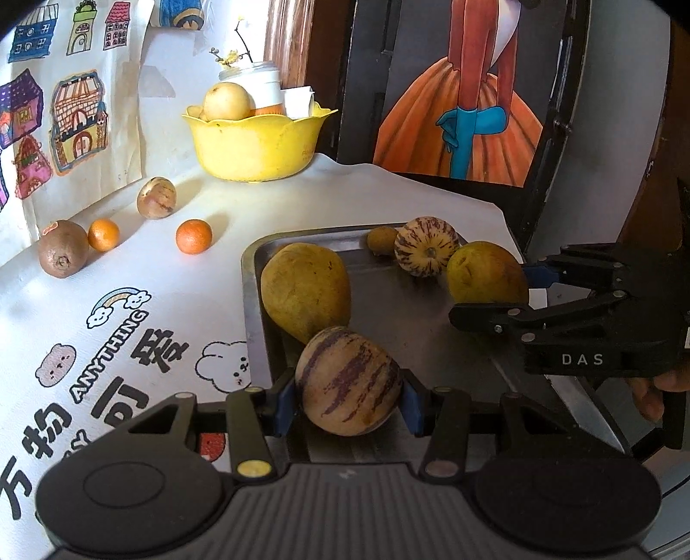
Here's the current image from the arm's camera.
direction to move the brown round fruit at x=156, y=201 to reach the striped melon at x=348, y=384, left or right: right
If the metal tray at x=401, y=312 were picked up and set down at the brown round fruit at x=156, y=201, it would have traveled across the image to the left.
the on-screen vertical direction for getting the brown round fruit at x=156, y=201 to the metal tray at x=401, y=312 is down
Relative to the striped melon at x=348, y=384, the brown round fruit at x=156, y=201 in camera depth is farther.
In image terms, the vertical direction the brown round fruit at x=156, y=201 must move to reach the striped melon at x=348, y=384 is down.
